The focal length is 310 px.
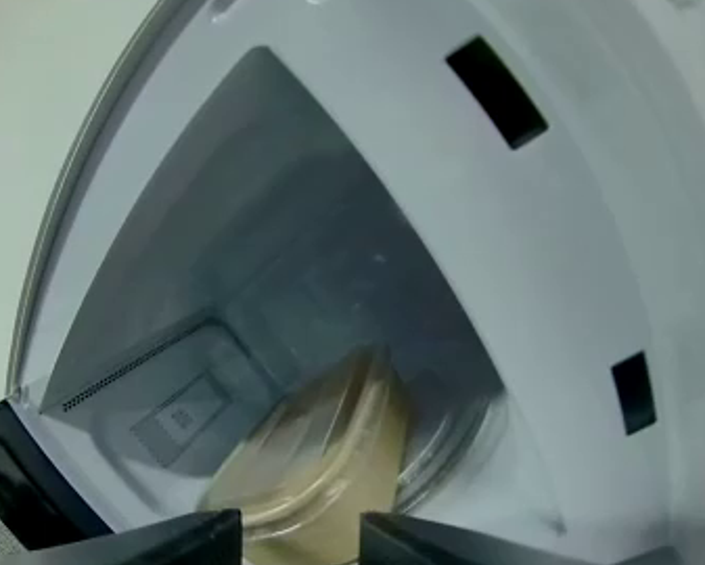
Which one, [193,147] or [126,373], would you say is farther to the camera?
[126,373]

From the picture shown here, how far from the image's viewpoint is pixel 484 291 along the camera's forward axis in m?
0.07

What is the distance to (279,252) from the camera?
36.6cm

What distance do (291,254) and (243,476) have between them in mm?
273

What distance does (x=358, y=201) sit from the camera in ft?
1.11

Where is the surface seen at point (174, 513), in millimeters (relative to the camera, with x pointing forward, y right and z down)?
(197, -152, 197)

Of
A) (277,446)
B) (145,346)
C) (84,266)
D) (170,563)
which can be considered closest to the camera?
(170,563)

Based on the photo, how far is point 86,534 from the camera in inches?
5.37

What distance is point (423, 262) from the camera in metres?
0.34

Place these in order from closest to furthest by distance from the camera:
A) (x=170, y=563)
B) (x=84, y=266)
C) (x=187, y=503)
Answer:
(x=170, y=563)
(x=84, y=266)
(x=187, y=503)

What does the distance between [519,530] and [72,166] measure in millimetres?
217

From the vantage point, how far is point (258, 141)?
0.12m

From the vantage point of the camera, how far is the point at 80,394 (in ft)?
0.64

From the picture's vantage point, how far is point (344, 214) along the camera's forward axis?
1.141ft

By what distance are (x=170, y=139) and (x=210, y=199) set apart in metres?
0.05

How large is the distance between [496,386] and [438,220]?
0.529 feet

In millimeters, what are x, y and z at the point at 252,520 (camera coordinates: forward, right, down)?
(106, -41, 102)

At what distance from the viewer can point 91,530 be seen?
141 millimetres

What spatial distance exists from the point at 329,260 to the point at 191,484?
0.29m

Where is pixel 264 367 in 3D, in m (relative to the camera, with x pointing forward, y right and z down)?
(0.410, -0.120, 0.114)

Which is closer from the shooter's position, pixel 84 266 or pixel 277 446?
pixel 84 266

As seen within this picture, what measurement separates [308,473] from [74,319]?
13.1cm

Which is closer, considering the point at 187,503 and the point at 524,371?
the point at 524,371
